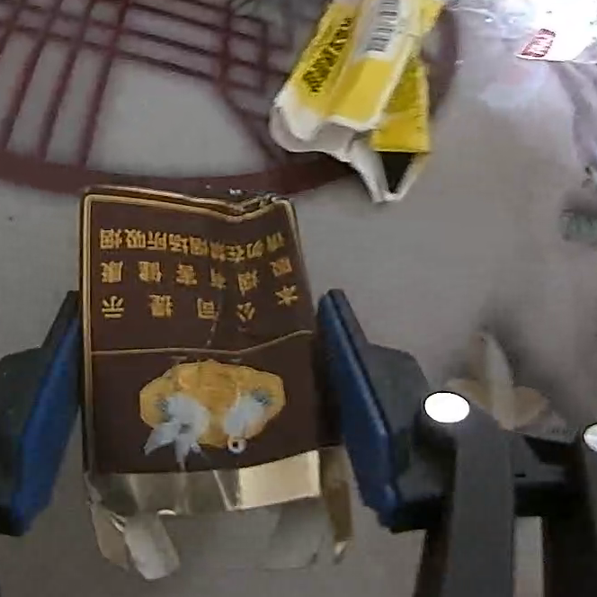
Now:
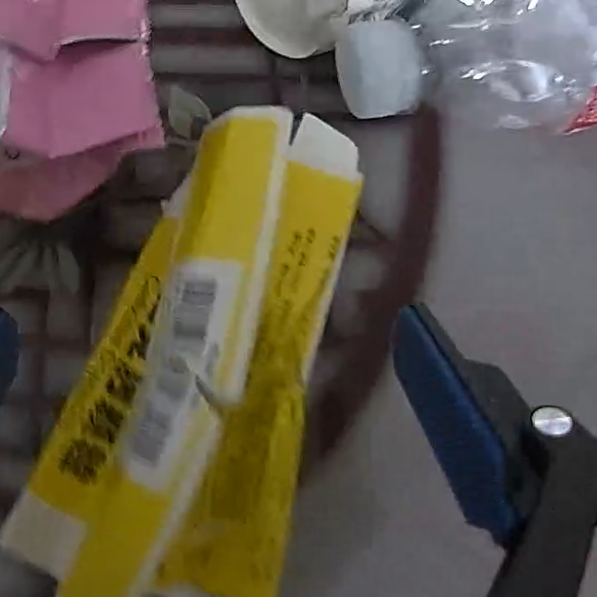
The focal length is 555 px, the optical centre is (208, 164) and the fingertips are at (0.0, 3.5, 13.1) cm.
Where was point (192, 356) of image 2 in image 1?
[392, 20]
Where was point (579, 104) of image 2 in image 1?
[533, 35]
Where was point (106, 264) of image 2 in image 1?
[297, 21]
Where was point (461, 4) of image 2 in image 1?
out of view
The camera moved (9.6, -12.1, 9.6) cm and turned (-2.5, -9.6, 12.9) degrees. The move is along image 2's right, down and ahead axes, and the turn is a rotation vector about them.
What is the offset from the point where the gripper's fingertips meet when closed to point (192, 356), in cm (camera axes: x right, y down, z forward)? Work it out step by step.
Match in image 1: (392, 20)
Lens distortion: large, but it mostly cancels out here
With the camera's turn undone = (392, 20) rotated by (2.5, 9.6, -12.9) degrees = (461, -69)
Parallax in y = -69 - 356 = -425 px
Pixels from centre = -69 - 164 = -233 px
Depth = (focal length · move down - pixels from centre · move ahead) / parallax = (555 · (-12.1) - (-233) · 9.6) / (-425) = (-6715.5 - (-2236.8)) / (-425) = -4478.7 / (-425) = 10.5 cm
Right of the camera ≈ -0.3 cm
Down from the camera ≈ 3.8 cm
Offset = (right, down, depth) - fingertips = (-0.3, 3.8, 10.5) - (0.0, 3.5, 13.1) = (-0.3, 0.3, -2.6) cm
Would closing now pinch that exact spot? maybe
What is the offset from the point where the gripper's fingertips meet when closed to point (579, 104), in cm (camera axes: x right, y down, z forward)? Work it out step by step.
Match in image 1: (533, 35)
Lens distortion: too large to triangulate
Depth ≈ 16.3 cm
Right of the camera ≈ 13.1 cm
Down from the camera ≈ -2.1 cm
Offset = (right, down, depth) - fingertips = (13.1, -2.1, 16.3) - (0.0, 3.5, 13.1) = (13.1, -5.6, 3.2) cm
Would closing now pinch that exact spot? no
